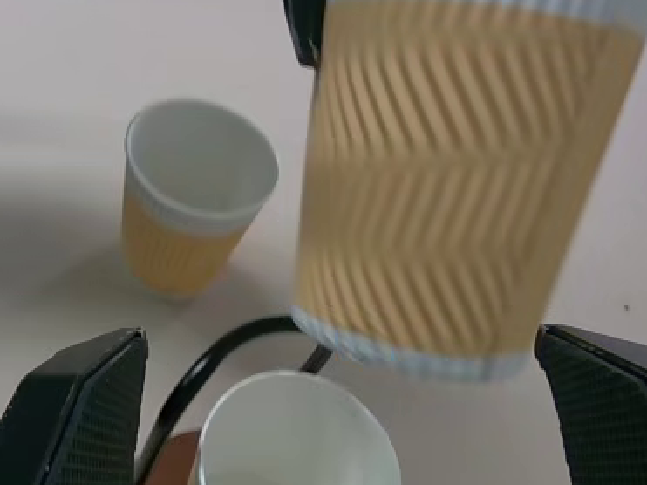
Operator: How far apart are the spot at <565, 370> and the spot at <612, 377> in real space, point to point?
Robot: 1.6 cm
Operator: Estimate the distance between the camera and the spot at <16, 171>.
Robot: 37.4 cm
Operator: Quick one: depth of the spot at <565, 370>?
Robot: 10.1 cm
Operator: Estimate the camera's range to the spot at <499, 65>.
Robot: 12.0 cm
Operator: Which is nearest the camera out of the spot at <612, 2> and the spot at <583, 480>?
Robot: the spot at <583, 480>
